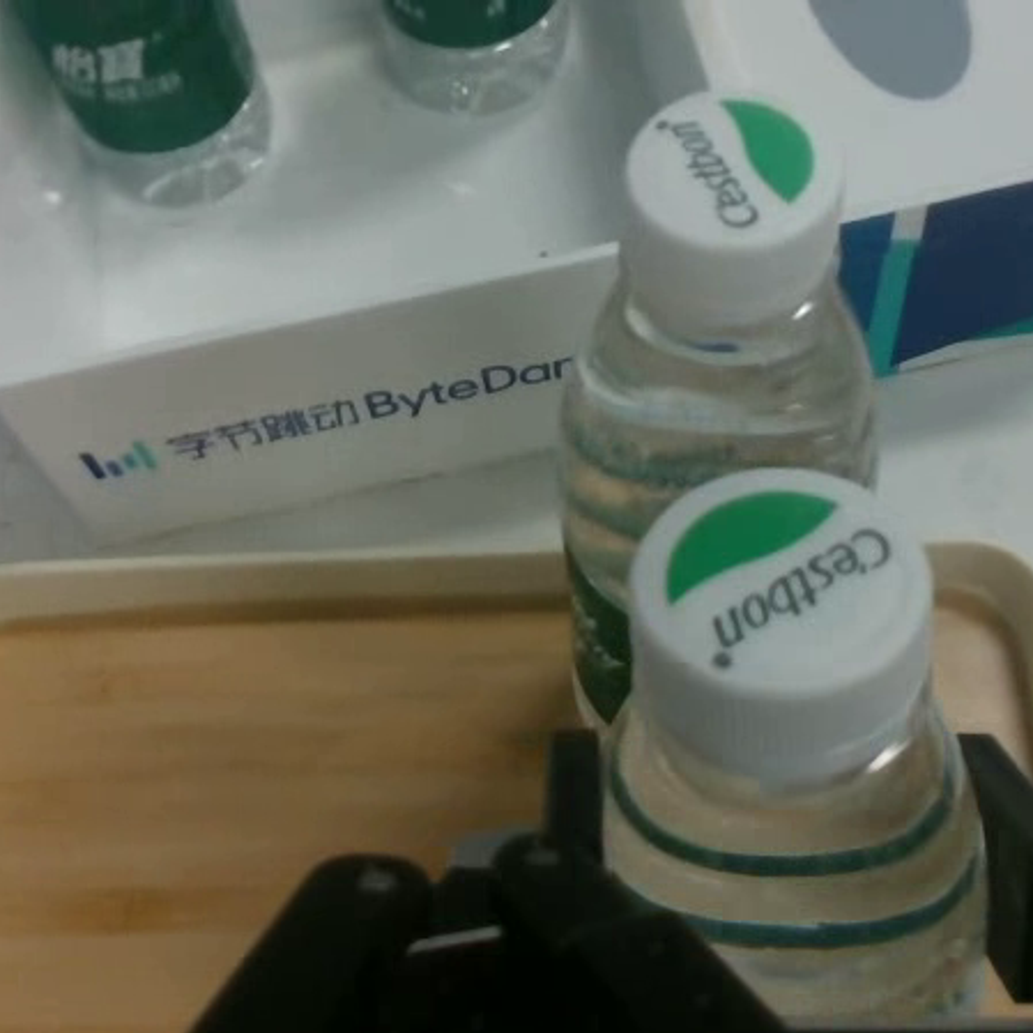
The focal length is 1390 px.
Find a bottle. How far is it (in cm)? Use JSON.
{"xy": [725, 366], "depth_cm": 21.2}
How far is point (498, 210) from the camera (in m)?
0.444
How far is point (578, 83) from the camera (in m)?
0.464
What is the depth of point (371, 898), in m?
0.126
